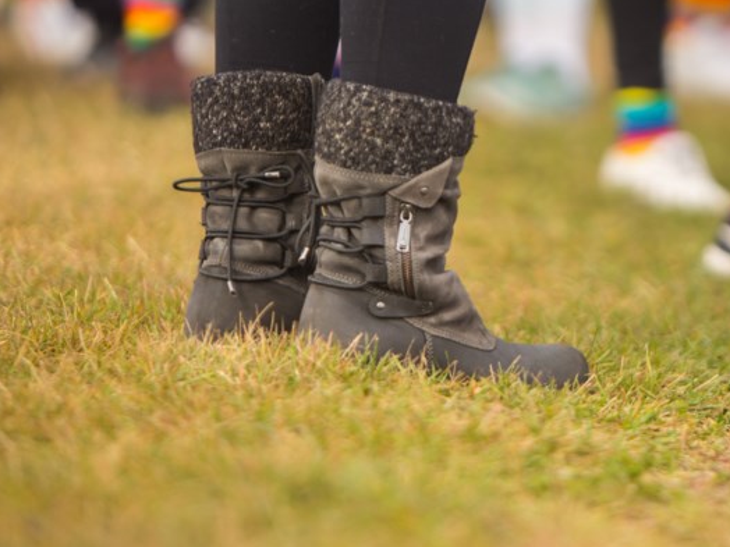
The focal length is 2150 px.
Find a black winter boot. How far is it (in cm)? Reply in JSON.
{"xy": [404, 240], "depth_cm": 176.7}
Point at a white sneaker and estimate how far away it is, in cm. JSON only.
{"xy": [666, 176], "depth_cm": 298.1}
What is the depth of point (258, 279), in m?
1.832
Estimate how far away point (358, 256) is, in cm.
177.5
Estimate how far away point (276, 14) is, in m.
1.847
